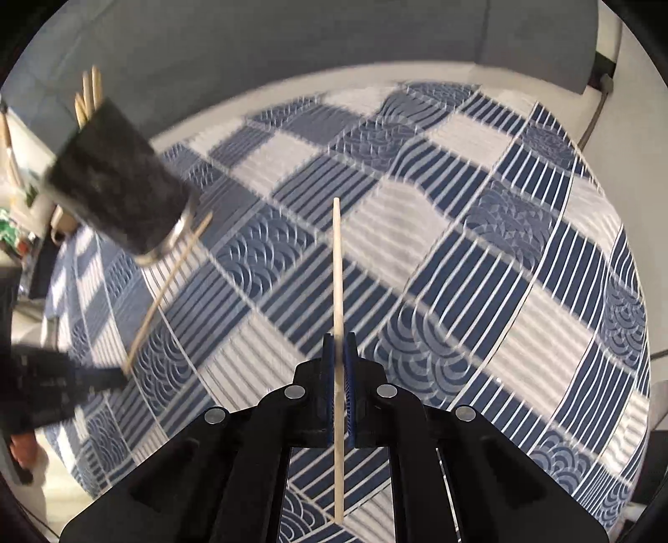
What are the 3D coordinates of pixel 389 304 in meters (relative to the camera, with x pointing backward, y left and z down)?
(-0.163, -0.036, 0.017)

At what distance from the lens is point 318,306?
0.567 feet

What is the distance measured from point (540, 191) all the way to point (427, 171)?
0.111 m

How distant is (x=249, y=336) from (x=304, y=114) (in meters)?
0.256

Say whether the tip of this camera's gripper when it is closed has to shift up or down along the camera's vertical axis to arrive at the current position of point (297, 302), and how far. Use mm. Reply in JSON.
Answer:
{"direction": "up", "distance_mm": 19}

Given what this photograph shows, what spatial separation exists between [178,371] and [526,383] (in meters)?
0.261

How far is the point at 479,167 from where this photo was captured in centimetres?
18.7

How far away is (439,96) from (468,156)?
116mm

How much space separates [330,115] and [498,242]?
0.734 feet

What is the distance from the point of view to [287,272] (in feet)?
0.615

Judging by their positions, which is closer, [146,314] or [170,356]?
[170,356]

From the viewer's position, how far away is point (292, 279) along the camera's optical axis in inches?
7.27

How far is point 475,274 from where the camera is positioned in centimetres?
15.7

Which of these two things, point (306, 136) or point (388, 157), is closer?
point (388, 157)

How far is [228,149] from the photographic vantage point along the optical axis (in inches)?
10.70

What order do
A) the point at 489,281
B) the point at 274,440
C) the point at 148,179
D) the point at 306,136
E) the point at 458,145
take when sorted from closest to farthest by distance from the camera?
1. the point at 274,440
2. the point at 489,281
3. the point at 148,179
4. the point at 458,145
5. the point at 306,136

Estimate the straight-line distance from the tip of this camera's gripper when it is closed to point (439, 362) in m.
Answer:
0.067

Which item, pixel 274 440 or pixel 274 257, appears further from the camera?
pixel 274 257

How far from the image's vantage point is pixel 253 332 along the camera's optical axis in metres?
0.176

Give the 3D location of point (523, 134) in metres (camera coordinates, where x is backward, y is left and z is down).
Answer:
(-0.192, -0.211, -0.159)

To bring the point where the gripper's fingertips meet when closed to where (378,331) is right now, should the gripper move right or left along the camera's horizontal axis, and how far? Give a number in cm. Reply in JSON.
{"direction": "right", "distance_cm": 2.7}

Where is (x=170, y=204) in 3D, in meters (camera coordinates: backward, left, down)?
(-0.208, 0.160, -0.072)

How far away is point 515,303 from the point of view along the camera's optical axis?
0.143m

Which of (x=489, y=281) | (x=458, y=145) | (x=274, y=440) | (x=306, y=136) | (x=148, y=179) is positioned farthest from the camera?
(x=306, y=136)

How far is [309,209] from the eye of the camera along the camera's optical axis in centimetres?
20.5

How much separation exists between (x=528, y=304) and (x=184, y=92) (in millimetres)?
525

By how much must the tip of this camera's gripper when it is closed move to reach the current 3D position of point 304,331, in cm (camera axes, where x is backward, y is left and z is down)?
(-3.9, 2.0, -0.1)
